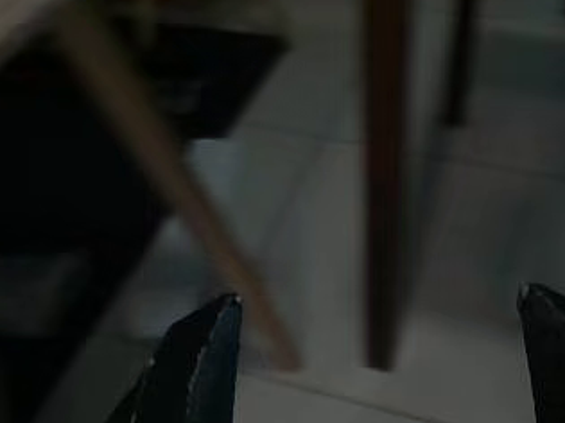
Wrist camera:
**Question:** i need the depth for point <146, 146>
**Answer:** About 26.7 inches

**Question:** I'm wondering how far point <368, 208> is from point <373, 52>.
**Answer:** About 7.7 inches

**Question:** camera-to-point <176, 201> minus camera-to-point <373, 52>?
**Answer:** About 4.0 inches

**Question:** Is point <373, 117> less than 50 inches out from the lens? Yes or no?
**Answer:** Yes

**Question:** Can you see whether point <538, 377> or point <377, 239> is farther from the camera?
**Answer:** Point <377, 239>

